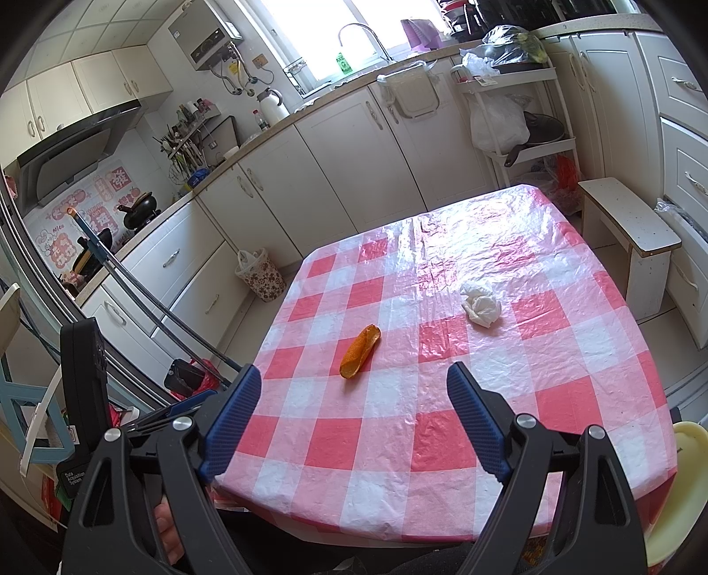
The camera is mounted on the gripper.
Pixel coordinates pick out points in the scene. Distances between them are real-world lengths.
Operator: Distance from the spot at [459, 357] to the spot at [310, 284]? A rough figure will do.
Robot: 13 in.
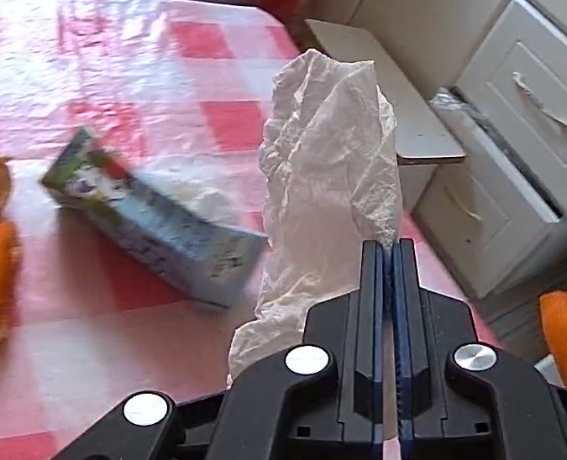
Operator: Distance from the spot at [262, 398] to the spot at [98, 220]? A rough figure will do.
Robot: 9 in.
